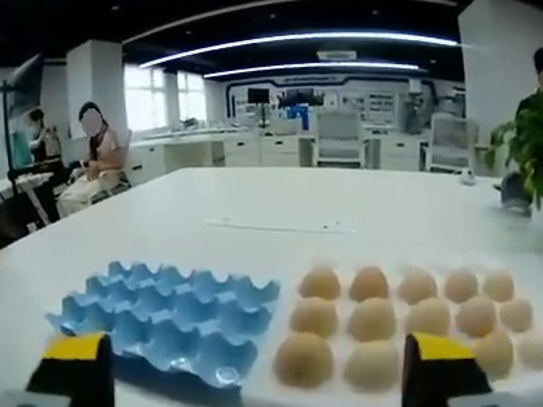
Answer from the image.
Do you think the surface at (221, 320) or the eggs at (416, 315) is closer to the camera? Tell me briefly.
It looks like the eggs at (416, 315) is nearer.
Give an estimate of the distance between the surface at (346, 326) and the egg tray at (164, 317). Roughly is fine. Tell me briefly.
Estimated: 161 millimeters.
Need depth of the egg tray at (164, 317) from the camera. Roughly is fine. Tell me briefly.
Depth: 226 millimeters.
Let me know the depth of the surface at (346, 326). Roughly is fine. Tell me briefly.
Depth: 218 millimeters.
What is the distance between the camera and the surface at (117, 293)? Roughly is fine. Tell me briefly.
Around 281 millimeters.
